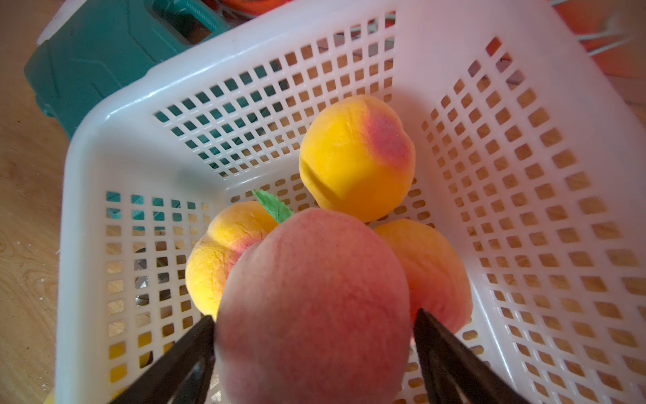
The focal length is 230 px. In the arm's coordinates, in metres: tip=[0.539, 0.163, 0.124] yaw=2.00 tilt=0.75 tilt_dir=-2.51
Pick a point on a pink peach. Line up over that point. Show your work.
Pink peach: at (314, 280)
Going straight down, the gripper lands at: (318, 327)
Error right in the image ≈ 0.002 m
Error up in the image ≈ 0.019 m
Image right, in the arm's axes = (cos(yaw), sin(yaw)) = (cos(2.00), sin(2.00)) = (-0.416, 0.909)
Image up, in the arm's axes = (-sin(yaw), cos(yaw)) = (-0.909, -0.416)
Move = error right * image right + error up * image up = 0.002 * (-0.416, 0.909) + 0.019 * (-0.909, -0.416) = (-0.018, -0.006) m
Target = tip + move = (0.539, 0.163) + (-0.018, -0.006) = (0.521, 0.157) m
Distance to move = sqrt((-0.018)^2 + (-0.006)^2) = 0.019 m
Lined up before the move (within 0.02 m)? 0.019 < 0.02, so yes
